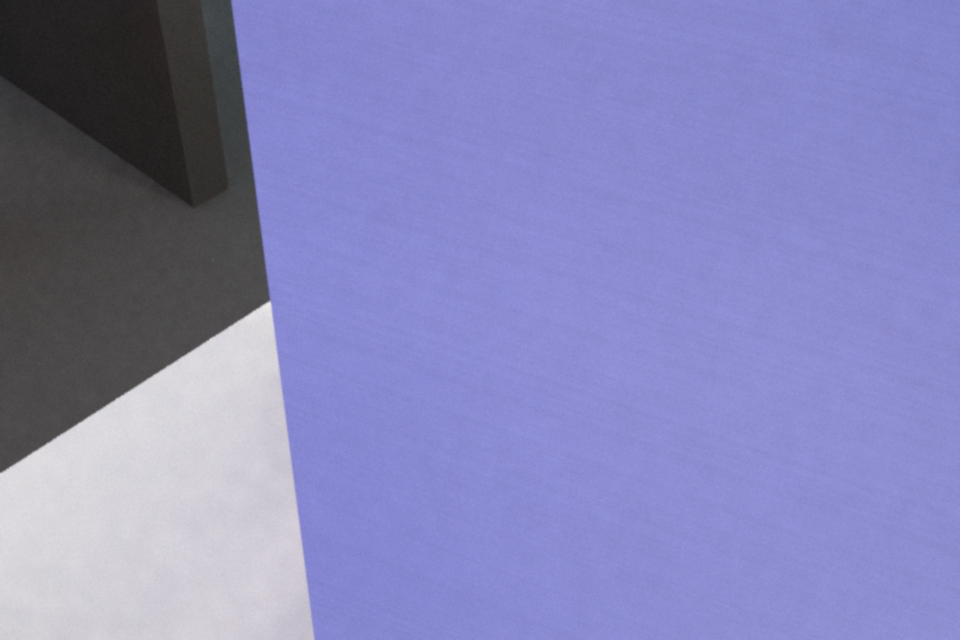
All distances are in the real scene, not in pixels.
**Measure pixel 398,406 to pixel 382,386, straight line. Tell me briefly.**
That's roughly 0.007 metres.

**How far would I have to move to get from pixel 911,98 to pixel 324,587 in a straight line? Tell me briefly.**
That's roughly 0.254 metres.

**How much depth separates pixel 382,386 from pixel 324,587? Tell me briefly.**
0.080 metres, approximately.

**What's the camera's distance to pixel 398,406? Tell me briefly.**
0.297 metres, roughly.

**Measure pixel 913,163 to pixel 506,98, straight line. Tell me briefly.**
0.075 metres or so.

**Compare pixel 911,98 with pixel 506,98: which one is closer to the camera? Tell me briefly.**
Pixel 911,98.

**How far from the camera would you say pixel 953,179 is? Tell me briefly.**
0.195 metres, roughly.

